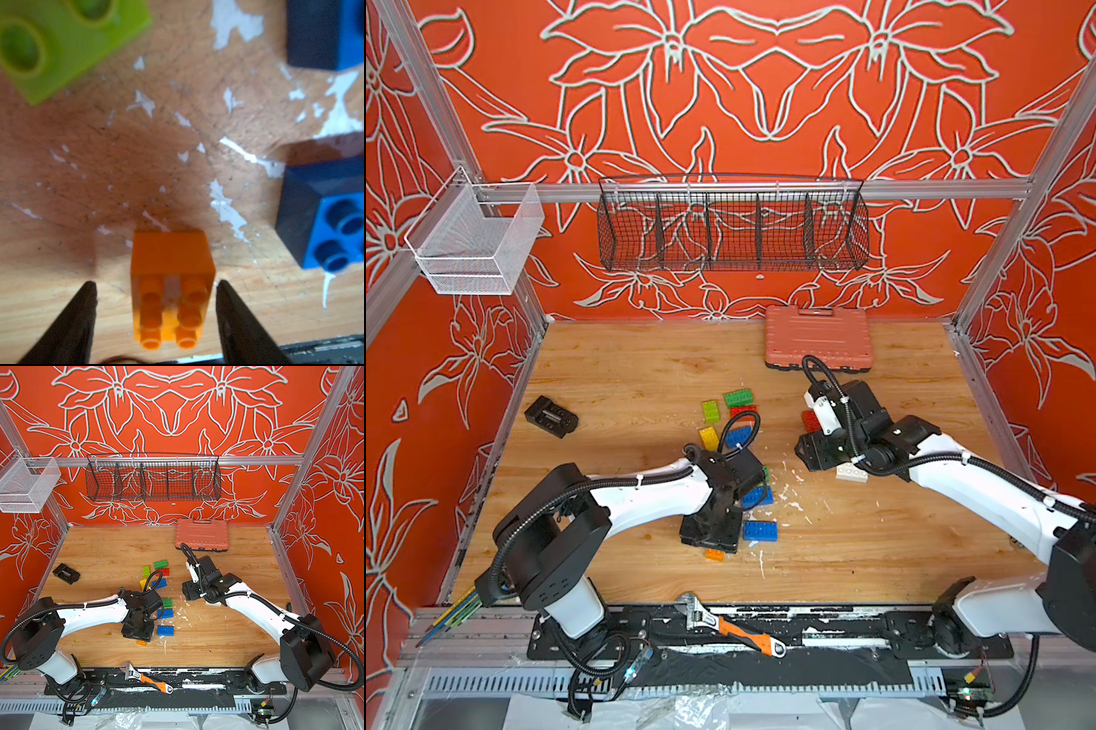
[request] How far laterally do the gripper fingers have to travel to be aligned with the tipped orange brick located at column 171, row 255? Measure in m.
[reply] 0.006 right
